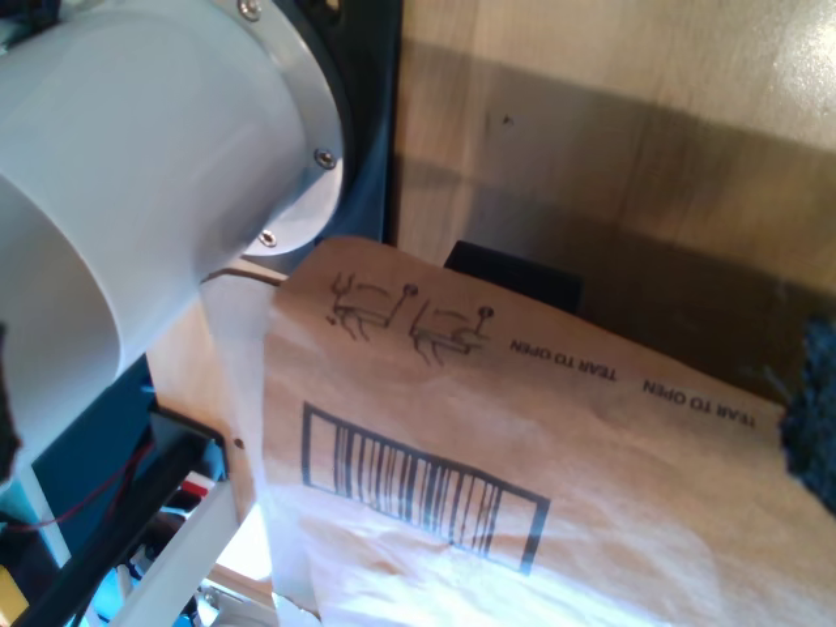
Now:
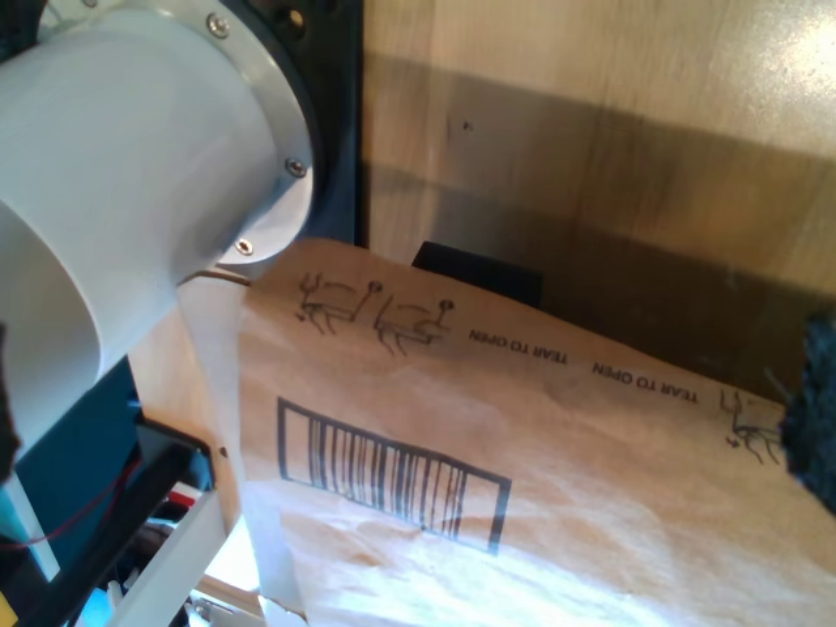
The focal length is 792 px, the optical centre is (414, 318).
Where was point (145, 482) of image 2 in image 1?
[158, 472]
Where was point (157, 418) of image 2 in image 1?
[171, 406]
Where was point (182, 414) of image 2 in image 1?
[197, 404]
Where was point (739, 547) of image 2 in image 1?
[793, 582]
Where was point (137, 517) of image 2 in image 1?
[150, 508]
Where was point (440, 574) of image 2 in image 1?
[466, 587]
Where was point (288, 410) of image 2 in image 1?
[314, 416]
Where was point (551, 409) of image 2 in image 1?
[597, 428]
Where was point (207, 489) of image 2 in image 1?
[220, 479]
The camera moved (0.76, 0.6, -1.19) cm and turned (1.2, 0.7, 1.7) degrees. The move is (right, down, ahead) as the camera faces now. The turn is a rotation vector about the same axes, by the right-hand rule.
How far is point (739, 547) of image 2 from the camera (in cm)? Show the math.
Match in image 1: (793, 582)
Lens distortion: small
Without the rotation = (793, 582) rotated by (-1.2, -0.7, -1.7) degrees = (792, 588)
Parallax in x = 792 - 739 = 53 px
Pixels from centre = 792 - 414 = 378 px
Depth = (focal length * move right - pixels from centre * move ahead) / parallax = (792 * 0.76 - 378 * (-1.19)) / 53 = (601.92 - (-449.82)) / 53 = 1051.74 / 53 = 19.8 cm
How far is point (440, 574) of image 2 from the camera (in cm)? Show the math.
Match in image 1: (466, 587)
Lens distortion: small
Without the rotation = (466, 587) rotated by (-1.2, -0.7, -1.7) degrees = (465, 604)
Parallax in y = 604 - 574 = 30 px
Pixels from centre = 604 - 318 = 286 px
Depth = (focal length * move down - pixels from centre * move ahead) / parallax = (792 * 0.6 - 286 * (-1.19)) / 30 = (475.2 - (-340.34)) / 30 = 815.54 / 30 = 27.2 cm
